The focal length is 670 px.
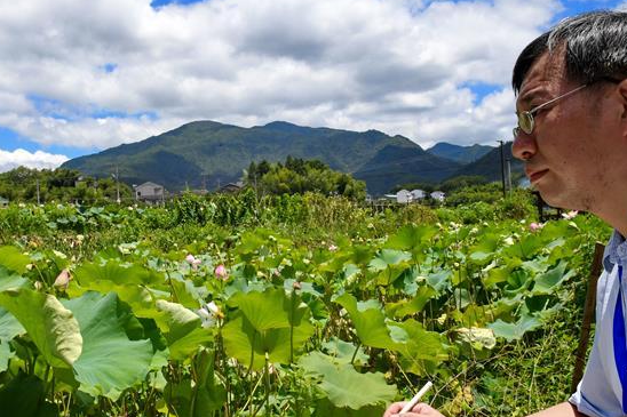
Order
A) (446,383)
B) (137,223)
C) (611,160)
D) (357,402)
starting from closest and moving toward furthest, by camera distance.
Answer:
(611,160) → (357,402) → (446,383) → (137,223)

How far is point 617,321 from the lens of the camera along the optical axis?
3.80 ft

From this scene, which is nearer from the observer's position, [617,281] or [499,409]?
[617,281]

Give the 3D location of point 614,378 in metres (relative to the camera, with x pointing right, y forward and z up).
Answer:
(0.51, 1.17, -0.29)

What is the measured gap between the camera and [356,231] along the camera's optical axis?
9.73m

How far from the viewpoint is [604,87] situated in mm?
1060

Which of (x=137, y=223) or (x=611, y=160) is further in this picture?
(x=137, y=223)

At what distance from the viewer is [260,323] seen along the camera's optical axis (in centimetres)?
185

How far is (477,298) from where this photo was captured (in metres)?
3.52

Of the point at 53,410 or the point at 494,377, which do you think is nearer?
the point at 53,410

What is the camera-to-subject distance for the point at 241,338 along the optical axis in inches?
75.7

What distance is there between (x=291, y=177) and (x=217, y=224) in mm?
57193

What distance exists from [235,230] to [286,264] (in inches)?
330

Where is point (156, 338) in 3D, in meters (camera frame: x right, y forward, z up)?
(-0.36, 1.50, -0.30)

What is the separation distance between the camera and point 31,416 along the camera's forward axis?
3.96 feet

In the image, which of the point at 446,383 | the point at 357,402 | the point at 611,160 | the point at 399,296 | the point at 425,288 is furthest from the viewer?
the point at 399,296

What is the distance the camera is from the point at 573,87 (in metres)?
1.08

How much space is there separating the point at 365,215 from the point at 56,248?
6124 millimetres

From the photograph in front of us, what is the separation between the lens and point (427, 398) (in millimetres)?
2371

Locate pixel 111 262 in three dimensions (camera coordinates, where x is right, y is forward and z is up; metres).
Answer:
(-0.68, 2.21, -0.18)

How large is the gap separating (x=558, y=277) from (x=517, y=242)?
39.7 inches

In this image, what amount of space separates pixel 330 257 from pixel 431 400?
5.08 ft

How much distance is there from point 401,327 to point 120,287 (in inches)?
38.1
